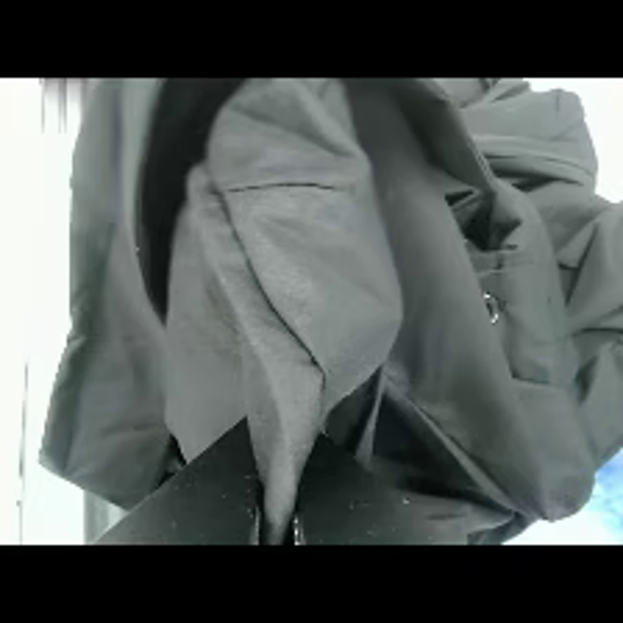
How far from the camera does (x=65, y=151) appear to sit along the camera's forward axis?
0.559 metres

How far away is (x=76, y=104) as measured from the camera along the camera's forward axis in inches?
23.51

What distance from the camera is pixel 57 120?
586mm

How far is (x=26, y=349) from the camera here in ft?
1.427

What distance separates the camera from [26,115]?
1.948 ft

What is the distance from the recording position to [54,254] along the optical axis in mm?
486

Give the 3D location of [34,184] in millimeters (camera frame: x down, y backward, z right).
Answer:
(-135, -535, -198)

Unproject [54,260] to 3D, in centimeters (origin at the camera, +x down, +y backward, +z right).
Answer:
(-6.5, -48.3, -16.4)

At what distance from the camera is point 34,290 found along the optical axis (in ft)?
1.528

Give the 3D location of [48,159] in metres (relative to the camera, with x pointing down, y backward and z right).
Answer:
(-0.161, -0.553, -0.192)

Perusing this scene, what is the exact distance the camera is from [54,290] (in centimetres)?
46.4

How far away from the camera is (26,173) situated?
0.545 m
